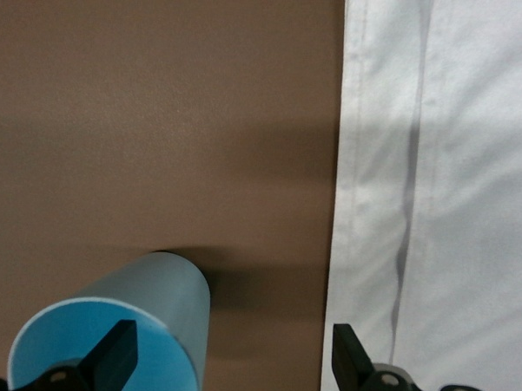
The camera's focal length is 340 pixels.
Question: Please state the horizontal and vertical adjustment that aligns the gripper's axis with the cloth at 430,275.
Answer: It's 11.4 cm to the right and 2.1 cm up in the gripper's frame.

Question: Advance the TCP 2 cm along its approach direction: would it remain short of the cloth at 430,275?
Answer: Yes

